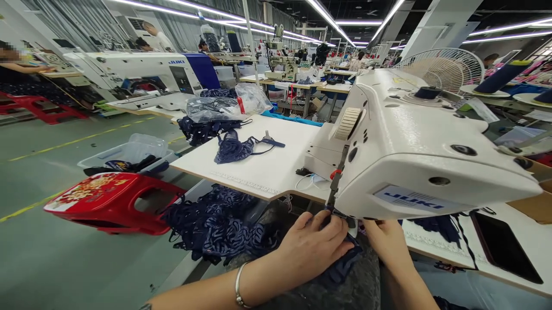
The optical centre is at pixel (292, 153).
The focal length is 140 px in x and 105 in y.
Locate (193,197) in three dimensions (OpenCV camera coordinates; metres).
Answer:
(-0.623, 0.366, 0.853)

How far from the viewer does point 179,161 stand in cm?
53.8

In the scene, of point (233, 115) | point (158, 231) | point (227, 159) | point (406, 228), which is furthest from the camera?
point (158, 231)

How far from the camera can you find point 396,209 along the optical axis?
129 mm

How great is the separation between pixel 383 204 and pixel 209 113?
763mm

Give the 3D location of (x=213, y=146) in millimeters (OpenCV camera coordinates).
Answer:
(-347, -45, 596)

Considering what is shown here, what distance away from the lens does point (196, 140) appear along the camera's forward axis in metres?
0.730

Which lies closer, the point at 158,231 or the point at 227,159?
the point at 227,159

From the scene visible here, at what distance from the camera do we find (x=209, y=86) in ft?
3.288

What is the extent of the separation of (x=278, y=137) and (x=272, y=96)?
139.39 inches

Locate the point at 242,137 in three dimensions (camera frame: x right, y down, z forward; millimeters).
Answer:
(-246, -106, 676)

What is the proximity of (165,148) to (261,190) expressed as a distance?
55.71 inches

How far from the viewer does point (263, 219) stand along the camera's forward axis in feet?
1.865

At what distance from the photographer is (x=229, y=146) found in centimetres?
56.1

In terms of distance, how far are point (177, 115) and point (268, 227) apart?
1029 millimetres

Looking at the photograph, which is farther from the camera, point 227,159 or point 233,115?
point 233,115

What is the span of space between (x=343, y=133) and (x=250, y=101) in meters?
0.786

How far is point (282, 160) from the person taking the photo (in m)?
0.559

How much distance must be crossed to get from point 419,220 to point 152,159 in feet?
6.112

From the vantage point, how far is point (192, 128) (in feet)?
2.339

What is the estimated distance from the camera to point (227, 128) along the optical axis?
699 millimetres

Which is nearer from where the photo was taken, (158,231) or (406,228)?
(406,228)

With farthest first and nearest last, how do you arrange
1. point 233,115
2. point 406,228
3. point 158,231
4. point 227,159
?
point 158,231 → point 233,115 → point 227,159 → point 406,228
